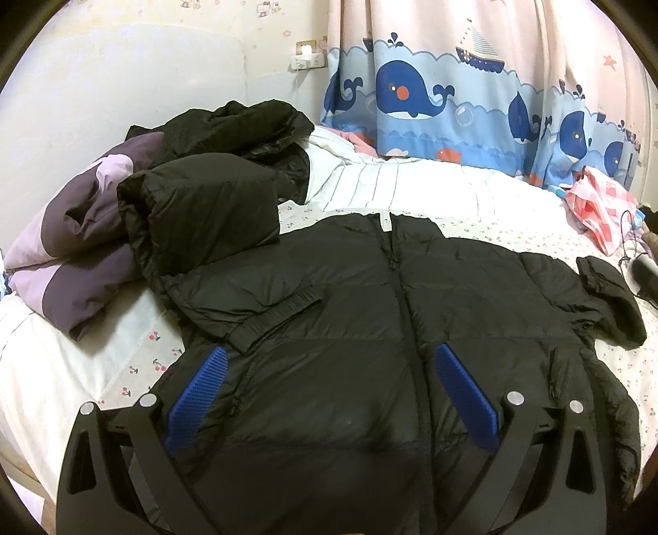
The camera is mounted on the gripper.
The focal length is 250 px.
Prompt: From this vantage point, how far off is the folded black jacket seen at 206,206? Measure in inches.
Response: 7.8 inches.

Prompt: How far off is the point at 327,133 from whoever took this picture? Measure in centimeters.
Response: 74.5 centimeters.

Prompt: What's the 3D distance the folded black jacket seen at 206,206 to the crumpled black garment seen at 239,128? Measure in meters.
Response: 0.397 meters.

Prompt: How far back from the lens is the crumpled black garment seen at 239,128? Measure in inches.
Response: 18.7 inches.

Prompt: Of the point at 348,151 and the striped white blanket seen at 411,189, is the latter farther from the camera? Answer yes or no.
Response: No.

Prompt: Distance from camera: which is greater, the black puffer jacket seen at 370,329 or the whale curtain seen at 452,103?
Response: The whale curtain.

